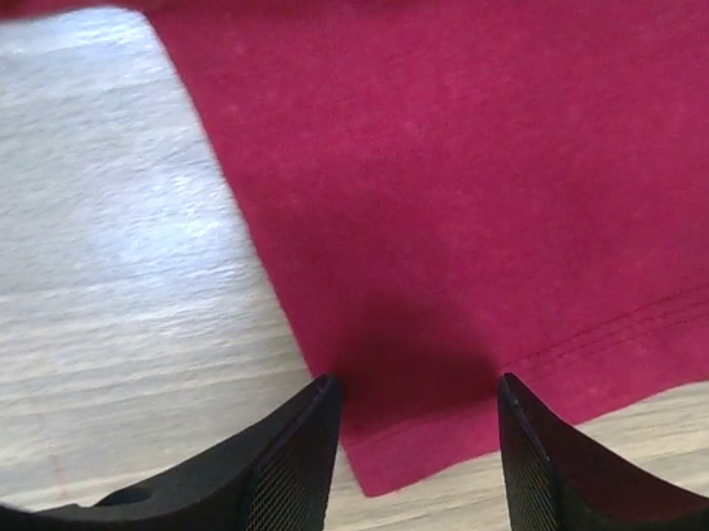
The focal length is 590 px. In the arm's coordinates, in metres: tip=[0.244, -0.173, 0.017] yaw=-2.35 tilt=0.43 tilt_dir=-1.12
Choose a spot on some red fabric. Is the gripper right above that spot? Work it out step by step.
Red fabric: at (609, 175)
Spot straight below the gripper: (413, 380)
Offset right in the image ≈ 0.048 m
Offset up in the image ≈ 0.051 m
Image right, in the arm's axes = (cos(yaw), sin(yaw)) = (cos(-2.35), sin(-2.35)) = (-0.703, -0.711)
Image up, in the arm's axes = (-sin(yaw), cos(yaw)) = (0.711, -0.703)
Move = offset right × image right + offset up × image up = 0.048 × (-0.703, -0.711) + 0.051 × (0.711, -0.703) = (0.003, -0.070) m
Goal = tip + move = (0.244, -0.173) + (0.003, -0.070) = (0.247, -0.243) m
Length of the move = √(0.003² + (-0.070)²) = 0.070 m
Lined up (within 0.02 m)? 0.070 ≥ 0.02, so no
